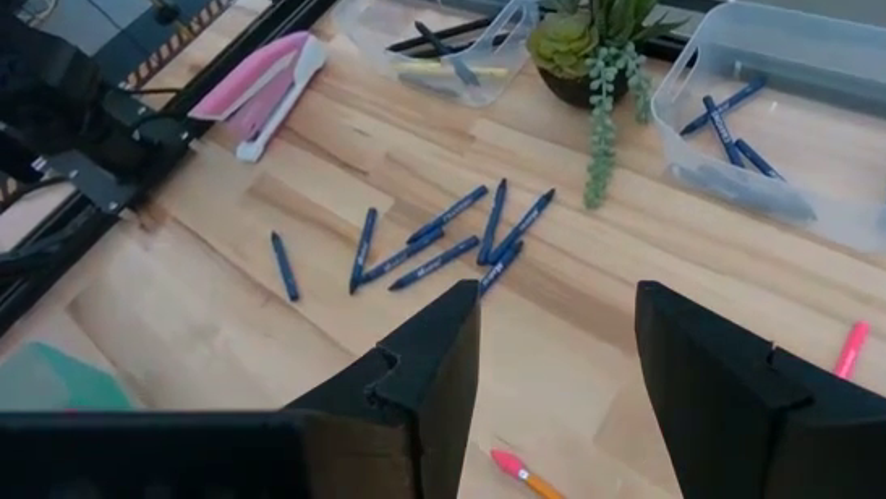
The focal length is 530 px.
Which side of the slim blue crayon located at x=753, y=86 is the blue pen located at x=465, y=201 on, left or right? left
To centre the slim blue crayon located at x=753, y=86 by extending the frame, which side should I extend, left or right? right
